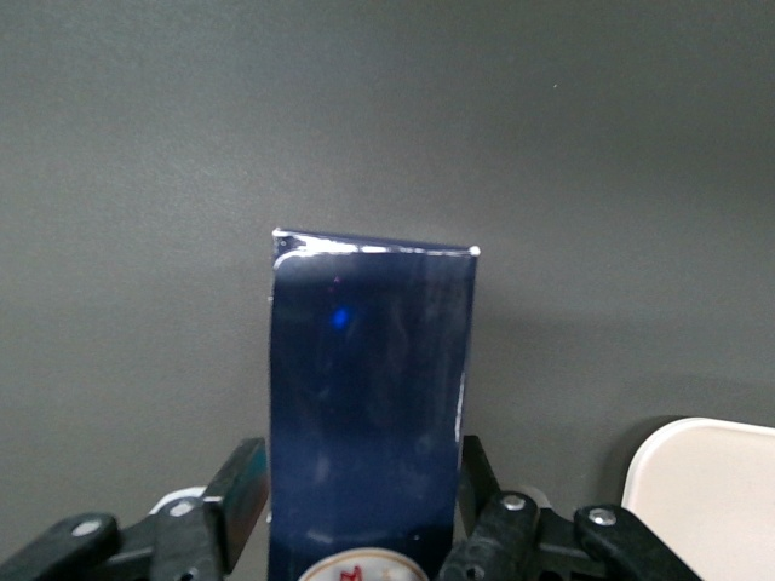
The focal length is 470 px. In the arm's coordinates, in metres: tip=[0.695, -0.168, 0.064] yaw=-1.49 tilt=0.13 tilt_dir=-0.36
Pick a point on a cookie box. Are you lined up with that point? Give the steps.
Cookie box: pixel (366, 401)
Where the gripper would land: (356, 447)
Gap right in the image: about 0.004 m
Gap up in the image: about 0.032 m
Image right, in the arm's axes = (cos(yaw), sin(yaw)) = (cos(-1.49), sin(-1.49)) = (0.081, -0.997)
Image up, in the arm's axes = (-sin(yaw), cos(yaw)) = (0.997, 0.081)
Move = gap right * image right + gap up * image up = 0.004 * (0.081, -0.997) + 0.032 * (0.997, 0.081) = (0.032, -0.001) m
New position = tip + move = (0.695, -0.168) + (0.032, -0.001) = (0.727, -0.169) m
Length of the move = sqrt(0.032^2 + (-0.001)^2) = 0.032 m
Lined up (within 0.02 m)? 0.032 >= 0.02, so no
